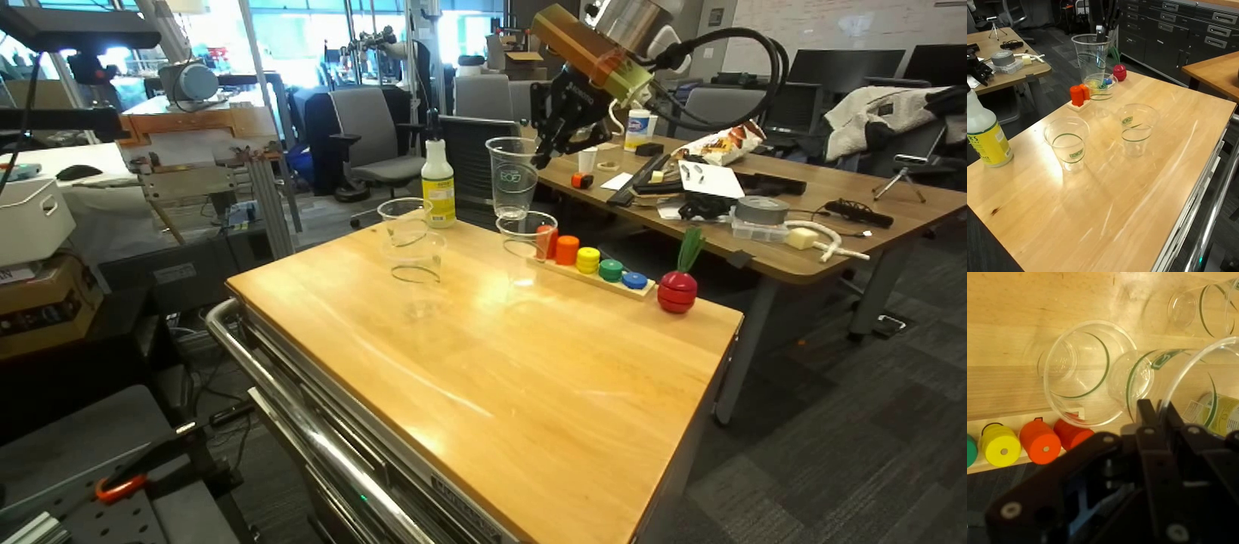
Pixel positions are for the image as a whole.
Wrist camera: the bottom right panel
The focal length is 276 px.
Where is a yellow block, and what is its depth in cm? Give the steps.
Pixel: (1001, 447)
Edges: (988, 424), (1010, 464)
Apparent span = √((1010 − 988)² + (464 − 424)²) = 46 px
True span ≈ 5.0 cm
Depth = focal length × true span / apparent span = 276 × 5.0 / 46 = 30.0 cm
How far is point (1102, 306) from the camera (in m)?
0.343
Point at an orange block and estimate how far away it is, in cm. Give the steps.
Pixel: (1041, 444)
Edges: (1025, 450), (1055, 433)
Apparent span = √((1055 − 1025)² + (450 − 433)²) = 34 px
True span ≈ 3.5 cm
Depth = focal length × true span / apparent span = 276 × 3.5 / 34 = 28.4 cm
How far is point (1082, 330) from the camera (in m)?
0.338
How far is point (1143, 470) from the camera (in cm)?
9.6
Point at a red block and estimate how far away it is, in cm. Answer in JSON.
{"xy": [1070, 434], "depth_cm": 31.0}
